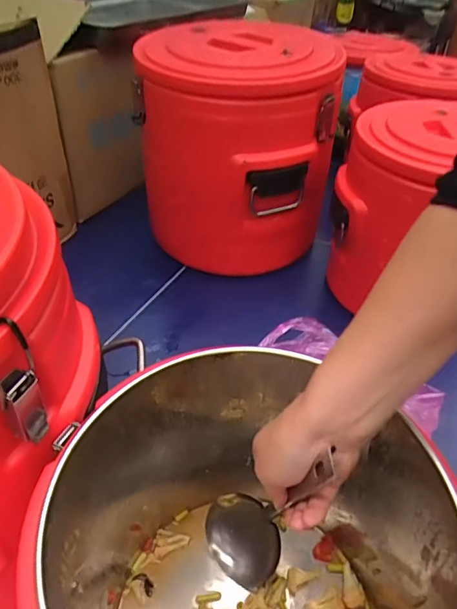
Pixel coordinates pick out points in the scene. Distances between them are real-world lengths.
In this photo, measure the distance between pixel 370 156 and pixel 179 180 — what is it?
327 millimetres

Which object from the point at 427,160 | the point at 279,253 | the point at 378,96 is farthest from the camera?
the point at 378,96

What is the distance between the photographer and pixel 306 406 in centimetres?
33.3

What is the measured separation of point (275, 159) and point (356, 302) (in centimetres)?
30.5

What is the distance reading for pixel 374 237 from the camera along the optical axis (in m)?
0.78

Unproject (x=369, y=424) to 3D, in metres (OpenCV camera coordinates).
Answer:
(0.099, 0.084, 0.330)

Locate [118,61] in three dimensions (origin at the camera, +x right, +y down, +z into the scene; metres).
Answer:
(-0.222, -0.491, 0.954)

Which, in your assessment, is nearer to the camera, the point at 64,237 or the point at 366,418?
the point at 366,418

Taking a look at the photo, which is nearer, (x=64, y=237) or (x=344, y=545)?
(x=344, y=545)

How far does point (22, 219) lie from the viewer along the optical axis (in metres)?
0.34

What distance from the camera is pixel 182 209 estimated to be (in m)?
0.87

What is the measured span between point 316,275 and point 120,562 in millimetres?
699

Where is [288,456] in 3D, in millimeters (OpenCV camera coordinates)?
(43, 109, 337)

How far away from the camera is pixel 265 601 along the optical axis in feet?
1.62

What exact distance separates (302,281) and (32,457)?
29.72 inches

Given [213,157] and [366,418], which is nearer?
[366,418]

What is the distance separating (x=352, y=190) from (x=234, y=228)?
0.23 metres

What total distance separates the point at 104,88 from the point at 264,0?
88.7cm

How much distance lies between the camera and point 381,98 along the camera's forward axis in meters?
1.01

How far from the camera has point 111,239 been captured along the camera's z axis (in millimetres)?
1009

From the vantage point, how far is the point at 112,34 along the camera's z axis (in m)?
0.90

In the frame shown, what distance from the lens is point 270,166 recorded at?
79.0 cm

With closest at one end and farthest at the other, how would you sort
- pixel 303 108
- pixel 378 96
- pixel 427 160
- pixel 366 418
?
pixel 366 418
pixel 427 160
pixel 303 108
pixel 378 96
